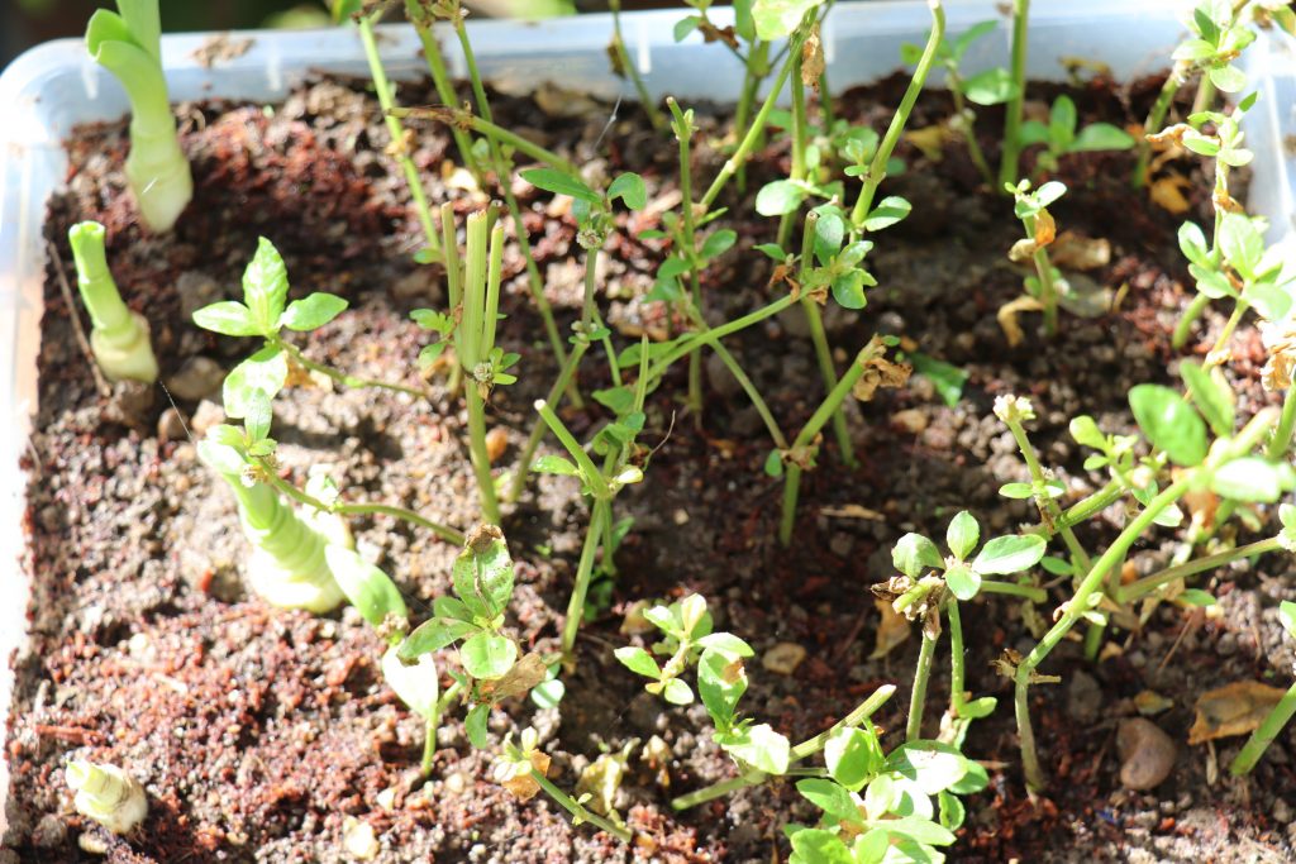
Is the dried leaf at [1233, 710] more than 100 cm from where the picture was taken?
no

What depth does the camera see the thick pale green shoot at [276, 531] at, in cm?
55.7 cm

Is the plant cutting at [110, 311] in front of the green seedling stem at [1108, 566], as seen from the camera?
no

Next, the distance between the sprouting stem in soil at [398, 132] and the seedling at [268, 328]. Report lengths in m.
0.139 m

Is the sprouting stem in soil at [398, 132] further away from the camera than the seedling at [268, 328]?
yes

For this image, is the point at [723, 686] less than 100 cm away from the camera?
yes

